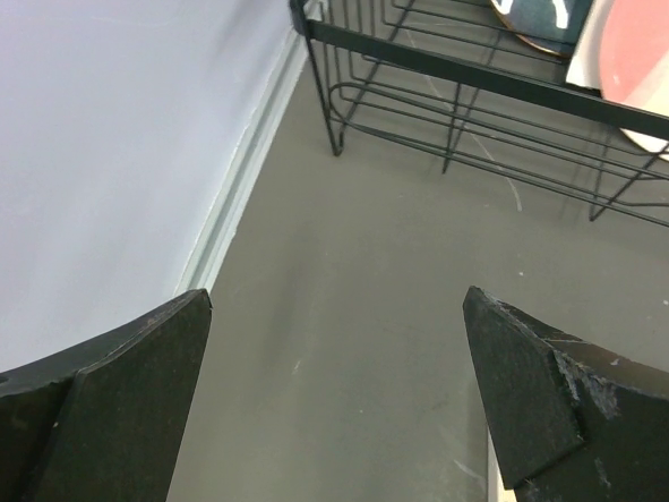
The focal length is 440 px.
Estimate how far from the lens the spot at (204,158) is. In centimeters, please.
42.1 centimeters
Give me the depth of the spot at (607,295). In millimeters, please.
339 millimeters
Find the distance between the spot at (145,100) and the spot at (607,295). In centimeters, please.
38.2 centimeters
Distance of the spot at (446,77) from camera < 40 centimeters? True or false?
true
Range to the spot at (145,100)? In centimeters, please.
32.8 centimeters
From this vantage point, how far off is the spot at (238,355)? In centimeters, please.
35.5 centimeters
